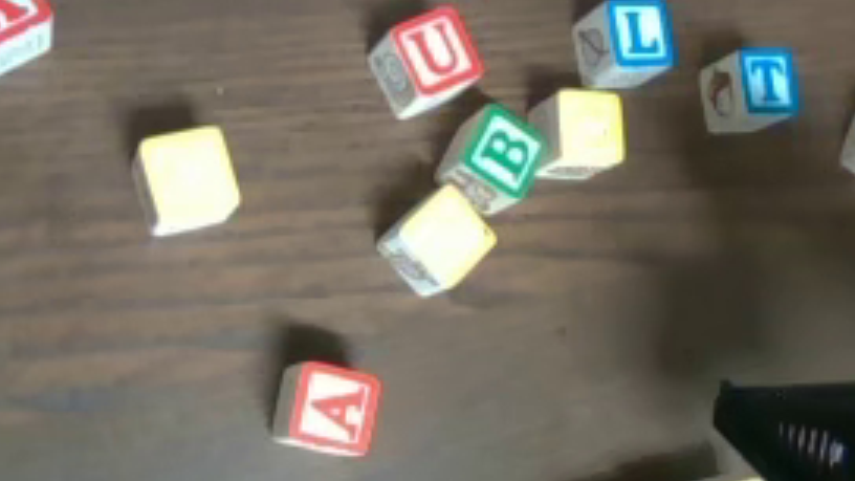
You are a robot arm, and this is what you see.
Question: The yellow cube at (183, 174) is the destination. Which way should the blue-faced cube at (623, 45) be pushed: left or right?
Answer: left

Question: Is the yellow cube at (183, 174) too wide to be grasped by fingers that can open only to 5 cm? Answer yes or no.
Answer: no

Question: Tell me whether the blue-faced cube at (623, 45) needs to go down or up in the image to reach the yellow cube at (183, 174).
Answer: down

